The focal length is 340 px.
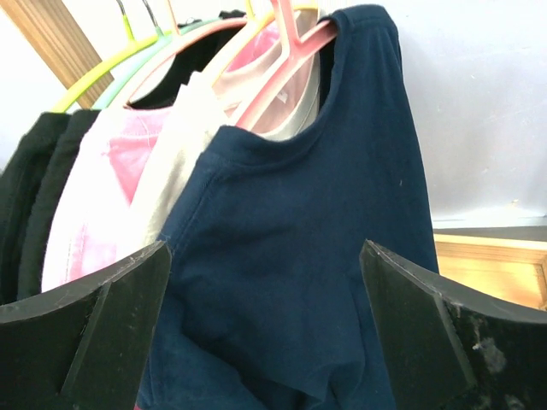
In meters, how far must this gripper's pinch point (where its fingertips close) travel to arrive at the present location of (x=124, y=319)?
0.065

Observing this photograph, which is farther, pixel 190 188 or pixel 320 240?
pixel 320 240

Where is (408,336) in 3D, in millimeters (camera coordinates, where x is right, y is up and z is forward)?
(42, -38, 99)

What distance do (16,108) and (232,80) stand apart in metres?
0.588

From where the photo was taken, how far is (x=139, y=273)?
11.7 centimetres

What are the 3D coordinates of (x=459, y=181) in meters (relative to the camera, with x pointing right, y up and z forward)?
(0.345, 0.049, 0.603)

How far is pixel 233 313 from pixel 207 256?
0.161 ft

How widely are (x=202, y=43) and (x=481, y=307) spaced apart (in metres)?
0.304

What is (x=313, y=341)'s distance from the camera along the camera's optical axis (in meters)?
0.305

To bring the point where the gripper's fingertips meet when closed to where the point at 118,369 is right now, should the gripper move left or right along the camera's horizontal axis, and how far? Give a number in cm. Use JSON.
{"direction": "left", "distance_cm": 4.3}

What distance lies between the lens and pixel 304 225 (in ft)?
0.928

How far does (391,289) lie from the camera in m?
0.113

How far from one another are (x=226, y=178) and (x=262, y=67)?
11.9cm

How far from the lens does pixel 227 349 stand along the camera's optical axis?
0.768 ft

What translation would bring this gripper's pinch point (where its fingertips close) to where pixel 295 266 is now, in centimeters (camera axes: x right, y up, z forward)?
(2.4, -3.0, 13.2)

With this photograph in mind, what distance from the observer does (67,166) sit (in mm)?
214

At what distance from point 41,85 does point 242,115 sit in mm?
534

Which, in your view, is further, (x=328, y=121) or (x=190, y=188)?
(x=328, y=121)

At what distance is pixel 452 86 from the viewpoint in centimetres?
47.2

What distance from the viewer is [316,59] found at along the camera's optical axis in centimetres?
30.3

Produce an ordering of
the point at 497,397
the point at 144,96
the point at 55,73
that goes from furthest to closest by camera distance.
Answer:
the point at 55,73
the point at 144,96
the point at 497,397

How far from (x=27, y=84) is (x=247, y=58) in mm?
515

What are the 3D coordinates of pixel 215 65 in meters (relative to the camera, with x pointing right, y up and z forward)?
(-0.035, 0.093, 0.218)

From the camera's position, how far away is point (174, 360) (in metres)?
0.196

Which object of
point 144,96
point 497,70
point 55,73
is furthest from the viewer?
point 497,70

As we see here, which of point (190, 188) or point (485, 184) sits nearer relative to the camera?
point (190, 188)

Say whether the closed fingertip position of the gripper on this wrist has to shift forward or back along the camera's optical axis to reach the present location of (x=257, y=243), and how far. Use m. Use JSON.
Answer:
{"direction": "forward", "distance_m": 0.084}
